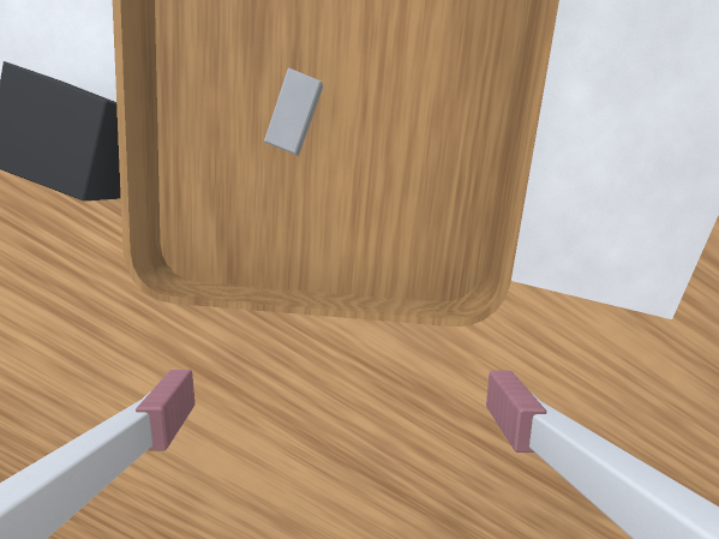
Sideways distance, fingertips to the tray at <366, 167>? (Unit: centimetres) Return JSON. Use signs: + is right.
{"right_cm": 1.8}
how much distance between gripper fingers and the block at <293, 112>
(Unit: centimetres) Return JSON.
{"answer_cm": 20.3}
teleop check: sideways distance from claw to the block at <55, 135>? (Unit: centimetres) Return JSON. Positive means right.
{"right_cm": -16.5}
